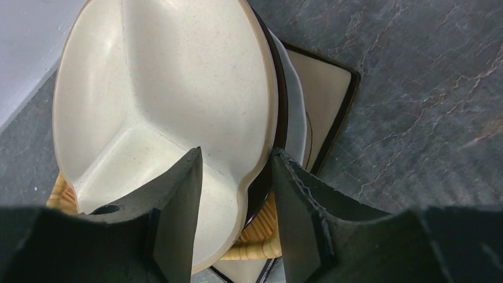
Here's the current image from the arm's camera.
the white plate located at x=166, y=84 offset from the fingertips along pointing direction ... 2.5 inches
lateral move to align with the white plate located at x=166, y=84 ... Left: 1.9 inches
